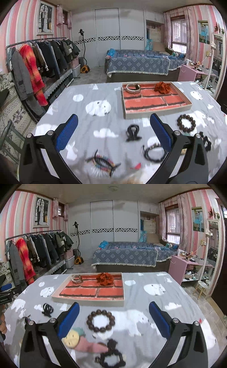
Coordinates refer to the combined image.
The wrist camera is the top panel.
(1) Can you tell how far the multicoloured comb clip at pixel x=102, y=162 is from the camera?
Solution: approximately 6.4 in
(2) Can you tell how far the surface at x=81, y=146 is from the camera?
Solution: approximately 8.5 in
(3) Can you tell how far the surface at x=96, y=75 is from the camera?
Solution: approximately 110.1 in
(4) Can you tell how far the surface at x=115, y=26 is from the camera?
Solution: approximately 108.5 in
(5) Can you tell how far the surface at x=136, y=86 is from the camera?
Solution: approximately 18.1 in
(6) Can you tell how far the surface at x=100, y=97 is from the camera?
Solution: approximately 17.2 in
